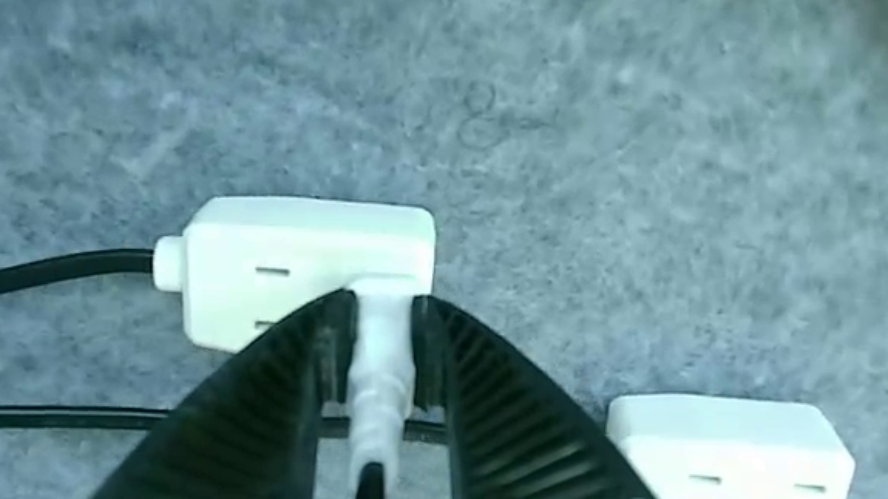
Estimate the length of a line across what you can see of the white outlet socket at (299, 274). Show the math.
True span ~ 5.9 cm
Opposite edges: (153, 274), (433, 274)
Span in the image = 433 - 153 = 280 px
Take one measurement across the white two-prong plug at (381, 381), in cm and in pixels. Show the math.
True span ~ 1.1 cm
Opposite edges: (348, 380), (414, 382)
Span in the image = sqrt((414 - 348)**2 + (382 - 380)**2) = 66 px
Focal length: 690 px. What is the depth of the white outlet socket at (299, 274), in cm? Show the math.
Distance from the camera = focal length * true span / span in the image = 690 * 5.9 / 280 = 14.5 cm
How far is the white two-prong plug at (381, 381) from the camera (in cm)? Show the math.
Distance from the camera = focal length * true span / span in the image = 690 * 1.1 / 66 = 11.5 cm
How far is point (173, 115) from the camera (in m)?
0.141
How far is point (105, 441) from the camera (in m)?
0.167
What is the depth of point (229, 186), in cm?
14.7
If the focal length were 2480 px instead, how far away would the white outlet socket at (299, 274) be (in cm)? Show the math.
Distance from the camera = focal length * true span / span in the image = 2480 * 5.9 / 280 = 52.3 cm
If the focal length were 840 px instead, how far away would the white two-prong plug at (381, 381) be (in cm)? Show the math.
Distance from the camera = focal length * true span / span in the image = 840 * 1.1 / 66 = 14.0 cm
